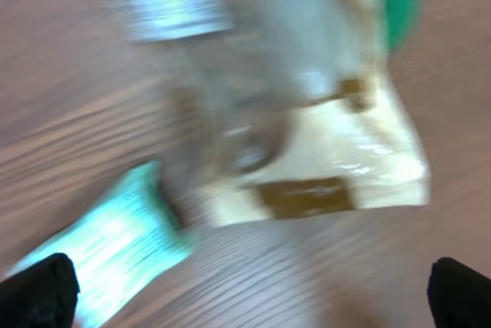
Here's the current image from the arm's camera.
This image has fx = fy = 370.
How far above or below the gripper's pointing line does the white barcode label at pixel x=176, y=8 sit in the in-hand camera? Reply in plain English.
In the wrist camera image, the vertical offset of the white barcode label at pixel x=176, y=8 from the gripper's pointing line is 2.0 inches up.
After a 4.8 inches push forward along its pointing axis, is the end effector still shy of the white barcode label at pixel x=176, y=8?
yep
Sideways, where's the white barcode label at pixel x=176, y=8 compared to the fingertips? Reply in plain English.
Taken left-right from the claw, the white barcode label at pixel x=176, y=8 is located 2.3 inches to the left.
